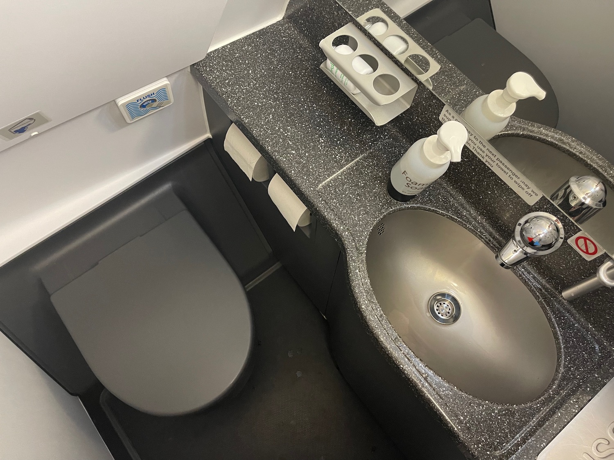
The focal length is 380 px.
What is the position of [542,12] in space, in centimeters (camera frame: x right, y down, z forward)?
(38, -35, 61)

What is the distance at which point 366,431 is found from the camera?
1.31 meters

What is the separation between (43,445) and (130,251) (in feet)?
1.60

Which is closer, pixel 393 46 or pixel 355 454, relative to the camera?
pixel 393 46

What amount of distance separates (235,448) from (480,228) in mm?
1069

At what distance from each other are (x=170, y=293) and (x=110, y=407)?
0.56 m

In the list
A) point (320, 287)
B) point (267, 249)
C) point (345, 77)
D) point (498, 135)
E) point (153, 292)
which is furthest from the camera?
point (267, 249)

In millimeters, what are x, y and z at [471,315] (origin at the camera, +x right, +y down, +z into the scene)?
(358, 187, 823)

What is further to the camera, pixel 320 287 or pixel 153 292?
pixel 320 287

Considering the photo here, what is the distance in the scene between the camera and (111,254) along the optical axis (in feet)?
3.41

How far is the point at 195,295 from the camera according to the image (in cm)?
102

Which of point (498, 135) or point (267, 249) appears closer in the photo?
point (498, 135)

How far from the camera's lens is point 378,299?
81 cm

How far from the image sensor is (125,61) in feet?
2.46

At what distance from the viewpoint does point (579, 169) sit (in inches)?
24.2

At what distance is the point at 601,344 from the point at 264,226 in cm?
98

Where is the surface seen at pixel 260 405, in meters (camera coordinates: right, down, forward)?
(-0.16, 0.62, 1.32)

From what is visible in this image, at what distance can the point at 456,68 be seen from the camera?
0.72 meters

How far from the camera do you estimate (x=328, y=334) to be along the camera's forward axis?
142 cm

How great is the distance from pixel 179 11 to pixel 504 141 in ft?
2.14

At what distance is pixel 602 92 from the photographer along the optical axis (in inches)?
22.8

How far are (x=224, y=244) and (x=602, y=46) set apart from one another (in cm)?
111

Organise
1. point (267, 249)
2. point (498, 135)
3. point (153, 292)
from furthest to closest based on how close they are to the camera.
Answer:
point (267, 249) > point (153, 292) > point (498, 135)
